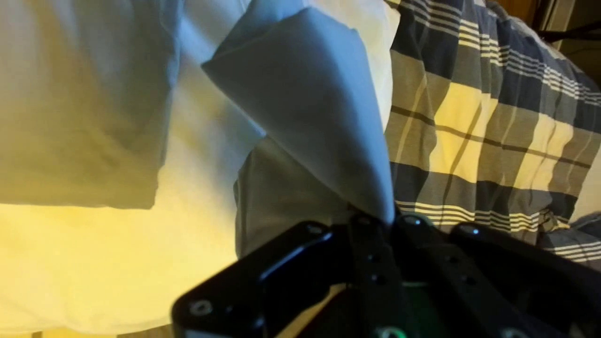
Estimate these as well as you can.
Looking at this photo, what's the depth of the bottom sheet @ [89, 122] (cm)? Round it.
Answer:
28cm
What distance is there between the held sheet @ [309, 108] and the bottom sheet @ [89, 122] (cm)? Round it.
Answer:
22cm
distance from camera to the held sheet @ [309, 108] (cm)? Round it.
Answer:
15cm
From the camera's point of view, is pixel [444, 61] more than 30cm away? (Y/N)
Answer:
Y
From where the camera sits, does pixel [416, 133] lie nearer than pixel [122, 212]? (Y/N)
Answer:
N
From the camera, how far is pixel [133, 176] (cm)? Round it.
Answer:
30cm
Please tell me the depth of pixel [117, 288] as seen from the camera. In cm, please. Round it.
Answer:
32cm
Quick one: depth of pixel [54, 171] (cm)? Round it.
Answer:
28cm
